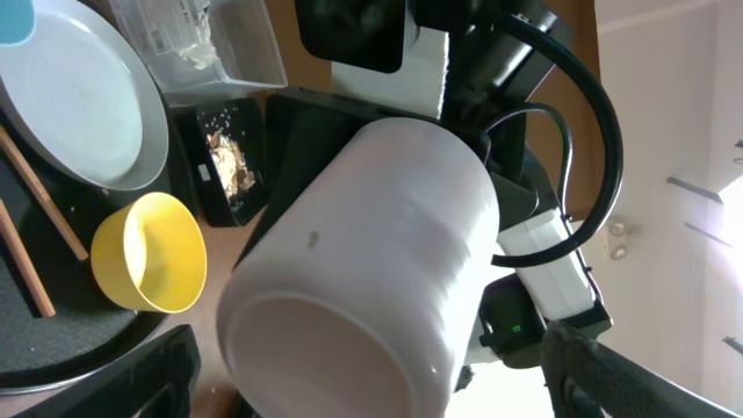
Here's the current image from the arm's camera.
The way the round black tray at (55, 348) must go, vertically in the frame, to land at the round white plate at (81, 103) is up.
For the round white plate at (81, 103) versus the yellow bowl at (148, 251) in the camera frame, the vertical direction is up.
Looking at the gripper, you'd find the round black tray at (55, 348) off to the left in this shot.
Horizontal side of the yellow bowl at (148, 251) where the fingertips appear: right
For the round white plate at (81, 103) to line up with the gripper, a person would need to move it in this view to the right.
